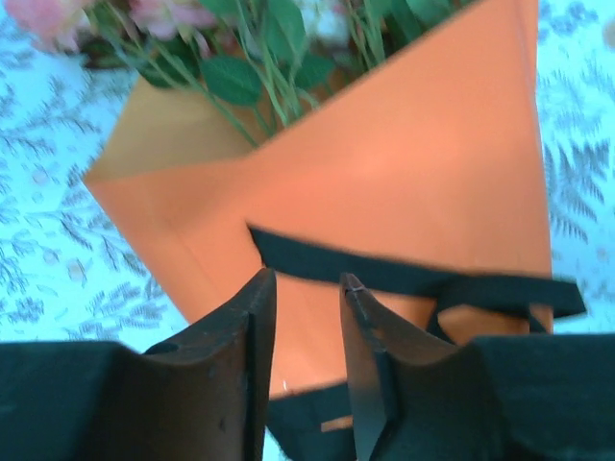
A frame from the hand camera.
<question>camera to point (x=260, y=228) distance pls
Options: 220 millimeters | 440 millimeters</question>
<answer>220 millimeters</answer>
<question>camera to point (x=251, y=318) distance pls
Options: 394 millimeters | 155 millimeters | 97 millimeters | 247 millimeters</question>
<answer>97 millimeters</answer>
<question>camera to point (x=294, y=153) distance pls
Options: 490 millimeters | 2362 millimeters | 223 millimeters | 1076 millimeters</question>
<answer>223 millimeters</answer>
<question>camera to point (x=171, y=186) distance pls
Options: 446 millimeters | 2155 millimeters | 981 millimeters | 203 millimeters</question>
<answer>203 millimeters</answer>
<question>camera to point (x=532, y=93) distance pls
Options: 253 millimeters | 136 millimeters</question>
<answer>253 millimeters</answer>
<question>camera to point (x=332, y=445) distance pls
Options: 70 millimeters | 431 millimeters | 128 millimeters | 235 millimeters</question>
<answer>235 millimeters</answer>
